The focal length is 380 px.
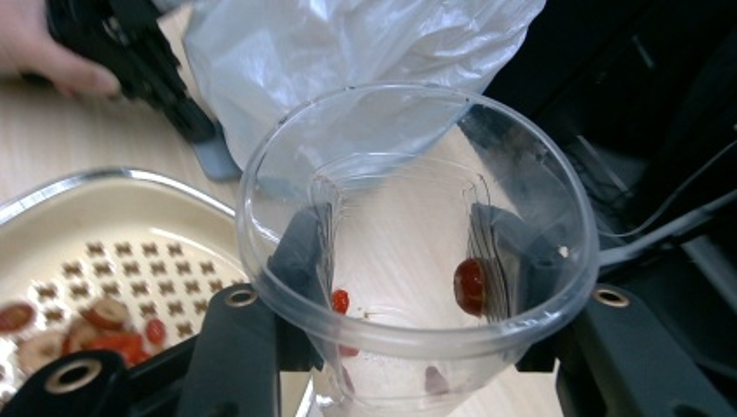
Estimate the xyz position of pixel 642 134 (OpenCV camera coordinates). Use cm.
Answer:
(137.2, -36.8, 187.5)

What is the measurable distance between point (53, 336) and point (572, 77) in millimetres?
1752

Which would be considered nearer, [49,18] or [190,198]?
[190,198]

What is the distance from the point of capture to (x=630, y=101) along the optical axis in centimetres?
175.2

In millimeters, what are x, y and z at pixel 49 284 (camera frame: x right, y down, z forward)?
(-136, 33, 160)

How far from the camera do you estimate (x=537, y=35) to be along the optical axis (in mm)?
1565

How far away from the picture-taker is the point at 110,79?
10.98 inches

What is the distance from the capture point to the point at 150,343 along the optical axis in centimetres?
16.3

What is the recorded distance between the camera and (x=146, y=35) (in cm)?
29.1

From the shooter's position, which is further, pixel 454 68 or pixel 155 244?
pixel 454 68

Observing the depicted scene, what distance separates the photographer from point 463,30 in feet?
0.766

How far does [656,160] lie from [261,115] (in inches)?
82.71

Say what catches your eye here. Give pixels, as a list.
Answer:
- clear cup (418, 235)

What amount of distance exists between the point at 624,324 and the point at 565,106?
185.9cm

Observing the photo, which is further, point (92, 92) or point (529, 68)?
point (529, 68)

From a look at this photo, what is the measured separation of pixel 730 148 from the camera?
1.492 metres

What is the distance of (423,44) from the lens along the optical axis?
0.745ft

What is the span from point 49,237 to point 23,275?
18mm
